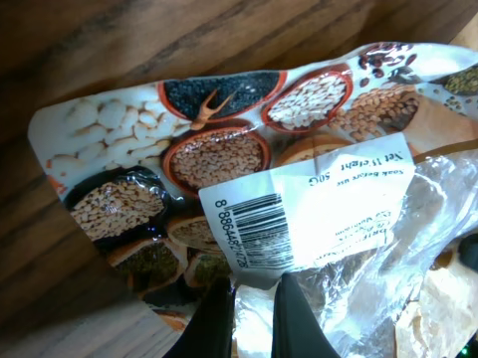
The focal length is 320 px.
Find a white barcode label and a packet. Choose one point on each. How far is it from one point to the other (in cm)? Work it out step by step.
White barcode label: pixel (298, 215), depth ≈ 8.1 cm
Packet: pixel (354, 147), depth ≈ 8.0 cm
Gap in the image plane ≈ 2.2 cm
Depth gap = 8.1 - 8.0 = 0.1 cm
Straight-line distance = √(gap in the image plane² + depth gap²) = √(2.2² + 0.1²) = 2.2 cm
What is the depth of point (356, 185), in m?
0.08
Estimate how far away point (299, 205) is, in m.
0.08
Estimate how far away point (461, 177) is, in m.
0.10
